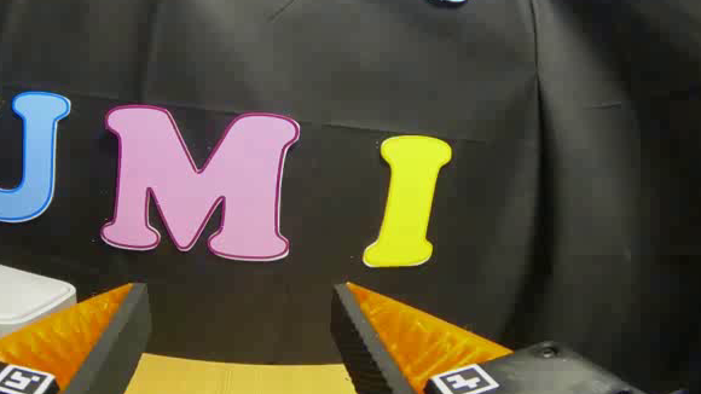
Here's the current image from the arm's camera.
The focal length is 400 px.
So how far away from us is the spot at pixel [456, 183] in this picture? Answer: 84.4 cm
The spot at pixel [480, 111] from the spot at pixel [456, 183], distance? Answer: 19.0 cm
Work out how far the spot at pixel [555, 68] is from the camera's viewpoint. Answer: 87.7 cm
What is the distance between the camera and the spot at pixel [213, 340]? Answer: 75.7 cm
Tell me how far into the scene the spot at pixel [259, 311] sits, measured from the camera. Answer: 76.4 cm
